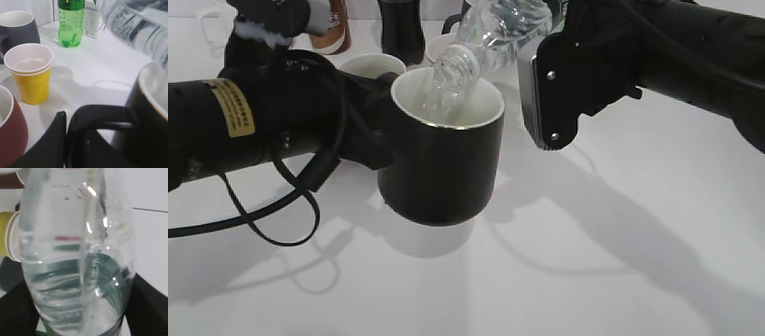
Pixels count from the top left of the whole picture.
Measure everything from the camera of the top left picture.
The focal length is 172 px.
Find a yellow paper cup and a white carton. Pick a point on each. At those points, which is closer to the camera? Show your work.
Yellow paper cup: pixel (30, 74), depth ≈ 23.5 cm
White carton: pixel (91, 19), depth ≈ 44.2 cm
Depths: 23.5 < 44.2
Answer: yellow paper cup
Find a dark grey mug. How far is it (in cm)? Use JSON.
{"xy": [16, 33], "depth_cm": 34.5}
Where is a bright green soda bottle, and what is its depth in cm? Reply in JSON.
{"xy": [70, 21], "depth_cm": 39.9}
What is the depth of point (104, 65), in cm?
37.5
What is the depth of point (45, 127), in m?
0.259
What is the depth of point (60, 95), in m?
0.308
